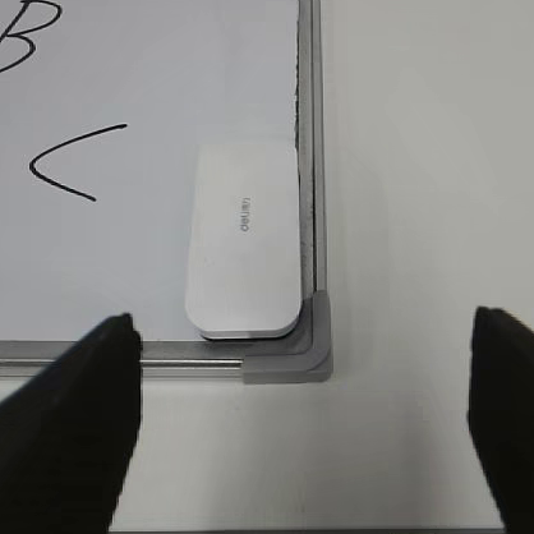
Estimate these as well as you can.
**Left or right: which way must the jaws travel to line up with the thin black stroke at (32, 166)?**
left

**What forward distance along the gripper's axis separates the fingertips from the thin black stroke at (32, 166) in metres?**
about 0.296 metres

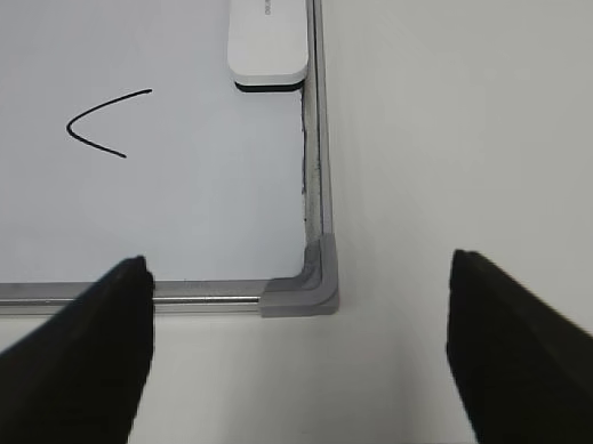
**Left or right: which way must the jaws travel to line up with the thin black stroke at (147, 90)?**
left

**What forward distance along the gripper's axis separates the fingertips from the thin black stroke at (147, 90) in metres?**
about 0.330 metres

